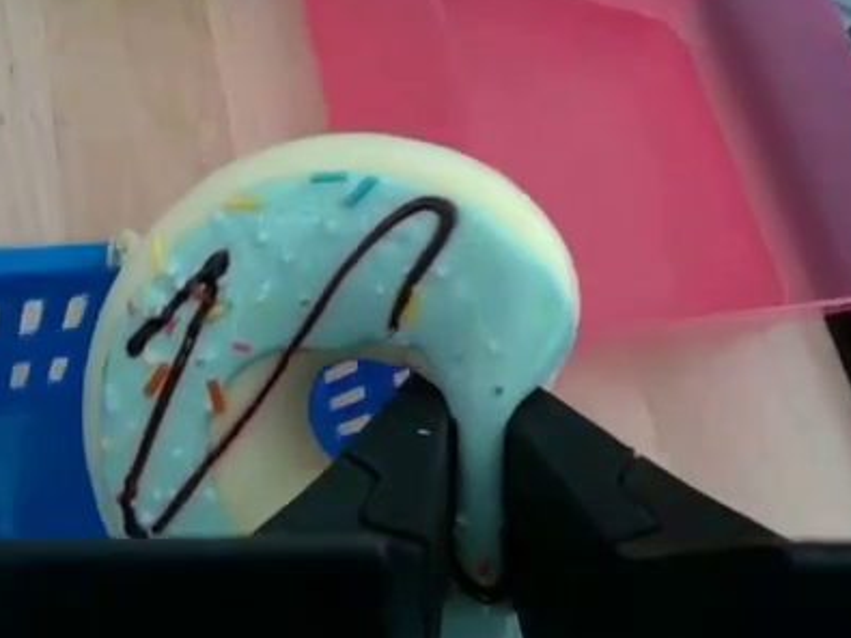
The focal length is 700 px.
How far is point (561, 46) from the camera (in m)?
0.316
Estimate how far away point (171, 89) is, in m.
0.199
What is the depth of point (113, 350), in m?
0.099
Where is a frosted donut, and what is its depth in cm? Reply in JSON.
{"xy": [356, 246], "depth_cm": 9.4}
